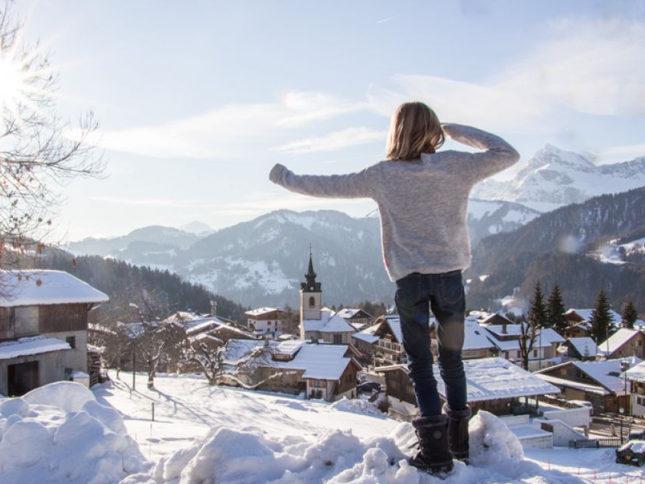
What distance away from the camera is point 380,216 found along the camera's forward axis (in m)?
3.83

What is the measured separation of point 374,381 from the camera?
50.6m

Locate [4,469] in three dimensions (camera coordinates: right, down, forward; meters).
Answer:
(-3.01, 2.15, 4.60)

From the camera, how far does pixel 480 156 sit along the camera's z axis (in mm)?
3679

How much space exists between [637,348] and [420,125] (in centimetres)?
6774

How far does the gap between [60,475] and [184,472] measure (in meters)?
1.61

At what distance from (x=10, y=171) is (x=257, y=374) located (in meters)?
36.8

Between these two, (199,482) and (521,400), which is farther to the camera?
(521,400)

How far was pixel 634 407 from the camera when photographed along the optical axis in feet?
130

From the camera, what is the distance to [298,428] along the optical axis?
20343 millimetres

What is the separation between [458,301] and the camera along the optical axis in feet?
12.1

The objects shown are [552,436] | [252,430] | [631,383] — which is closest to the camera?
[252,430]

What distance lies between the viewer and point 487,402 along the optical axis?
26291mm

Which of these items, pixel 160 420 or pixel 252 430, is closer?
pixel 252 430

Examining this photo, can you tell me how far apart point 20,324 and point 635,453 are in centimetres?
2762

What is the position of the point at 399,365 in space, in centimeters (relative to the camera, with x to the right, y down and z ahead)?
(493, 795, 3175)

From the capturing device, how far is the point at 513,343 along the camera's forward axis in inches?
2419

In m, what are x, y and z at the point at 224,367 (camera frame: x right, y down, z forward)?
(-7.37, 9.40, 36.78)

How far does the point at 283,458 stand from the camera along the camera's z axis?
3.80m

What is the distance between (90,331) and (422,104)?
43.8 m

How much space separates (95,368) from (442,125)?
30.4 metres

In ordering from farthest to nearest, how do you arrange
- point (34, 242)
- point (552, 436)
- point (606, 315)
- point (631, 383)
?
1. point (606, 315)
2. point (631, 383)
3. point (552, 436)
4. point (34, 242)

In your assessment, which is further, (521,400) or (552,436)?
(521,400)
